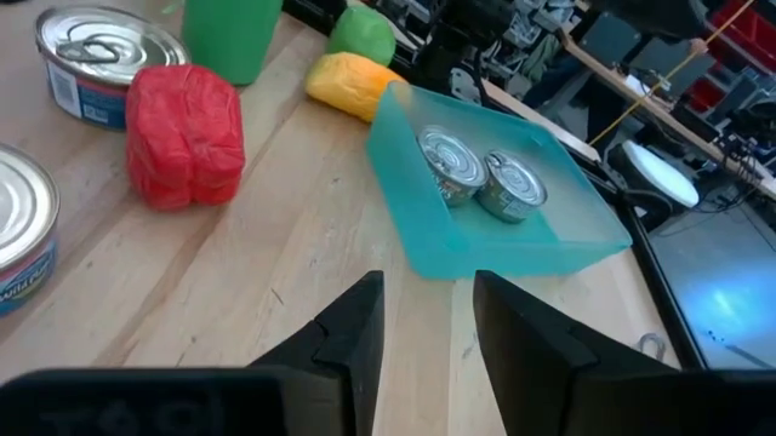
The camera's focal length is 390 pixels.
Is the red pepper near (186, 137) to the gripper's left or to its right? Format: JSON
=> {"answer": "left"}
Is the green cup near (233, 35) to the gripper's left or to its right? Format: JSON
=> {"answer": "left"}
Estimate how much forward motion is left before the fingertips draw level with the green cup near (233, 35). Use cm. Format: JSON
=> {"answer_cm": 26}
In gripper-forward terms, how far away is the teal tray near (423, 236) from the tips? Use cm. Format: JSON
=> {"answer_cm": 19}
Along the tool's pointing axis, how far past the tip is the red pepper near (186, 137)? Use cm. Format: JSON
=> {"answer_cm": 13}
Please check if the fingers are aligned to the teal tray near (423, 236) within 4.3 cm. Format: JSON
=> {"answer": false}
